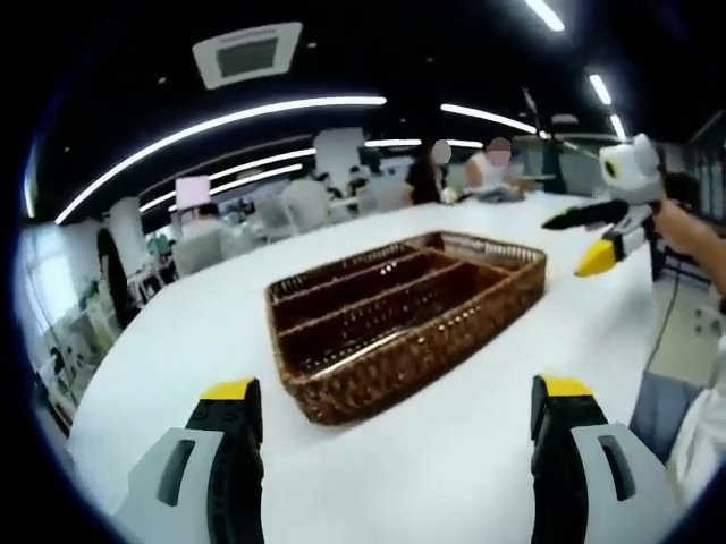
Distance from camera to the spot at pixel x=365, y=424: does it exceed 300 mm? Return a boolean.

False

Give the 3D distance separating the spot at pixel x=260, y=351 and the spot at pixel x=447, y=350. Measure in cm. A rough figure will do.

Approximately 23 cm.

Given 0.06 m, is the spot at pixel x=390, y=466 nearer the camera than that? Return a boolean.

False

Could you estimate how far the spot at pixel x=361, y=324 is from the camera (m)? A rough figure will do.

0.27 m or so.

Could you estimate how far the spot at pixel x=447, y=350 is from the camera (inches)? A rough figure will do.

Maybe 8 in.

